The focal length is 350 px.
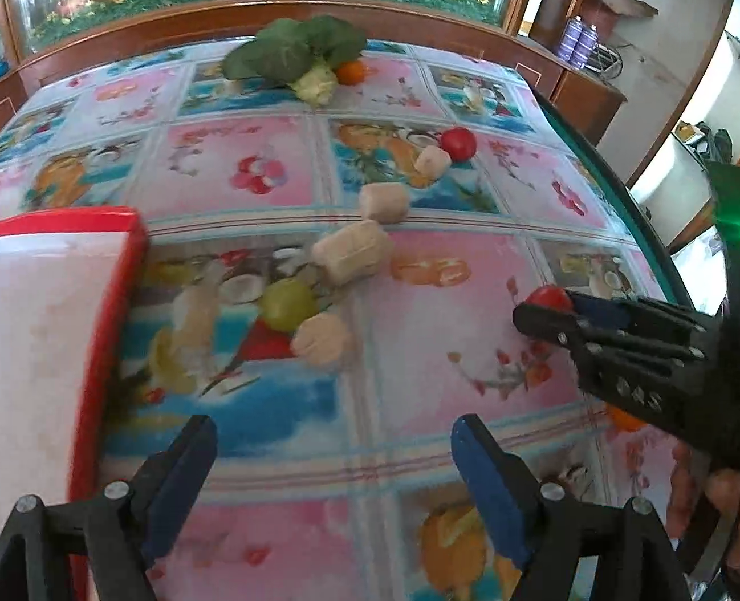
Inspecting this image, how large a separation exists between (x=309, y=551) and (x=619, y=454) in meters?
0.193

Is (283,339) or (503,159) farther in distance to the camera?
(503,159)

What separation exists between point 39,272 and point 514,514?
0.271m

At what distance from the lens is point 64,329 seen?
0.455 feet

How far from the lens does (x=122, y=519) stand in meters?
0.051

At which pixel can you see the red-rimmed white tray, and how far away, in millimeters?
(110, 296), 127 millimeters

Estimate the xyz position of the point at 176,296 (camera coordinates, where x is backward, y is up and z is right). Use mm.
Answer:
(-167, 3, -103)

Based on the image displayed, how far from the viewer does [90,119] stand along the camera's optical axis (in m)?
0.249

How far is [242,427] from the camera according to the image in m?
0.140

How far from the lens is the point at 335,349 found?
14.6cm

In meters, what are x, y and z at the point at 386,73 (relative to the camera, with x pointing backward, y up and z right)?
(-0.356, 0.271, 0.027)

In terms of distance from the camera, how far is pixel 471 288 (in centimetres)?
20.7

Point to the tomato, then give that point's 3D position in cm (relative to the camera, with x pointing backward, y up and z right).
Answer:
[551, 296], at (-18.5, 0.4, 10.6)

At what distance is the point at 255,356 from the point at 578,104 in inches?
59.60

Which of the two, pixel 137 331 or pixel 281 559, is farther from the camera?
pixel 137 331

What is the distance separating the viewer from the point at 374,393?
0.530 feet

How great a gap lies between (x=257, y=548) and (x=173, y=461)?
72 mm

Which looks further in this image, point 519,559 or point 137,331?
point 137,331

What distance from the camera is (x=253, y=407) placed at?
146 mm
